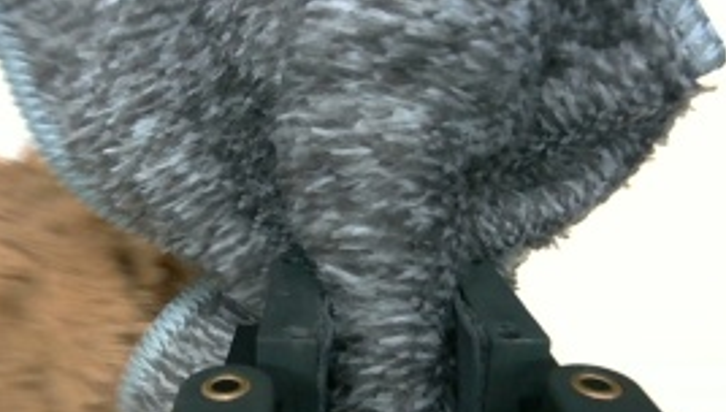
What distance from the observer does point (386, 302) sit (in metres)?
0.080

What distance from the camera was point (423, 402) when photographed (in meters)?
0.080

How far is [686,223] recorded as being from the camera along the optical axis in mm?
242

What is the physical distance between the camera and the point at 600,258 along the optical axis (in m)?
0.231

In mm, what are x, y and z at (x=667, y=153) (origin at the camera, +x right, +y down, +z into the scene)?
(126, -21, 254)

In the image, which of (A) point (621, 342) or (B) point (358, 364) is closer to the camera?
(B) point (358, 364)

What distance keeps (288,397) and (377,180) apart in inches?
1.18

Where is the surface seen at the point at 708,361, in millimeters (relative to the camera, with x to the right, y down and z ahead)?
(128, 58, 222)

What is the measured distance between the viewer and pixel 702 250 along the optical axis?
0.239 meters

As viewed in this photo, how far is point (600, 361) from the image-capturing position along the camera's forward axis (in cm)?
21.6

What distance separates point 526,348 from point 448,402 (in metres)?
0.016

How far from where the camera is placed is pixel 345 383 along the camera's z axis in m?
0.080

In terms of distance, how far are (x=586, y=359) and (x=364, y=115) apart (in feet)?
0.569

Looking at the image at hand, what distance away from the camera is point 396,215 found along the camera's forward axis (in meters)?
0.079

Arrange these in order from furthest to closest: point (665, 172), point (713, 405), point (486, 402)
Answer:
point (665, 172), point (713, 405), point (486, 402)

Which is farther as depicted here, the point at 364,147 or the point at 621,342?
the point at 621,342

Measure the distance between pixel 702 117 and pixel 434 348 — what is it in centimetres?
23.3

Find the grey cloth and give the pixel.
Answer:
(364, 93)
